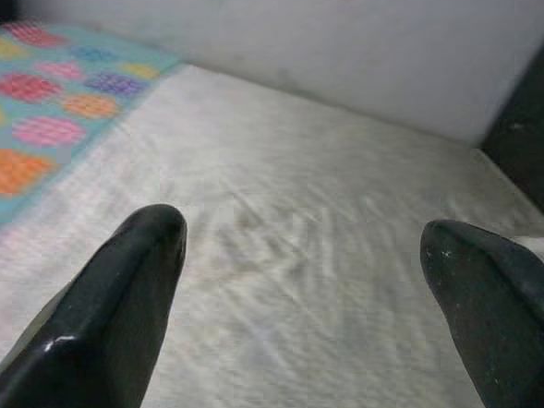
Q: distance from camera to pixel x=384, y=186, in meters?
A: ~1.002 m
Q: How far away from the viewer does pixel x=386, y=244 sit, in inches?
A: ~30.8 in
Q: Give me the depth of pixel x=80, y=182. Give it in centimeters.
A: ~70.4 cm
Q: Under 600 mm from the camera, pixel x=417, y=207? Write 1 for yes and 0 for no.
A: 0
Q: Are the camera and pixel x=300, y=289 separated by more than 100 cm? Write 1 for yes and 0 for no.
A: 0
